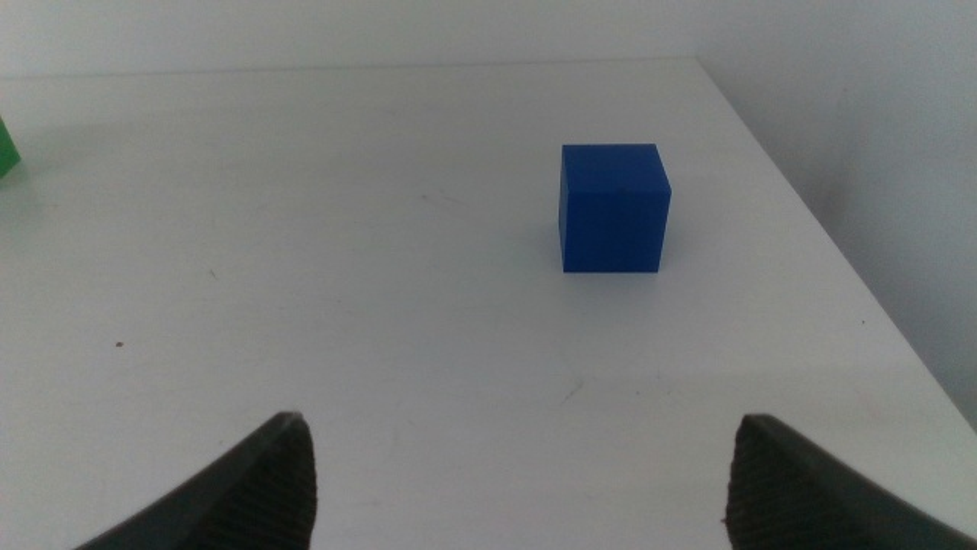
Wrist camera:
Lining my fingers up with the blue cube takes a sideways move of 5.5 centimetres to the right.
Counting only the direction the gripper points, the blue cube is ahead of the jaw tips by 23.5 centimetres.
